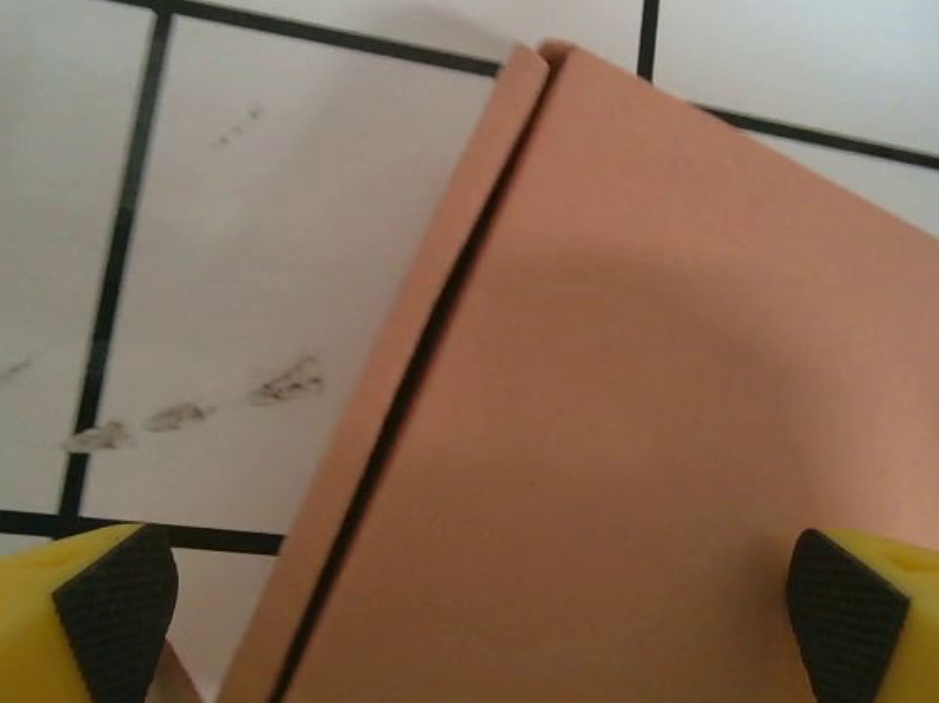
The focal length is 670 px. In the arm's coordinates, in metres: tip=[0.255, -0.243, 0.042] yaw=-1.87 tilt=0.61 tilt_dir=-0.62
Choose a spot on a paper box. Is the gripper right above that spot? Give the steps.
Paper box: at (574, 574)
Spot straight below the gripper: (439, 513)
Error right in the picture: about 0.012 m
Error up in the picture: about -0.002 m
Picture right, in the arm's axes = (cos(yaw), sin(yaw)) = (cos(-1.87), sin(-1.87)) = (-0.295, -0.956)
Picture up, in the arm's axes = (-sin(yaw), cos(yaw)) = (0.956, -0.295)
Move = error right * picture right + error up * picture up = 0.012 * (-0.295, -0.956) + (-0.002) * (0.956, -0.295) = (-0.005, -0.011) m
Target = tip + move = (0.255, -0.243) + (-0.005, -0.011) = (0.250, -0.254) m
Distance to move = sqrt((-0.005)^2 + (-0.011)^2) = 0.012 m
Lined up (within 0.02 m)? 0.012 < 0.02, so yes
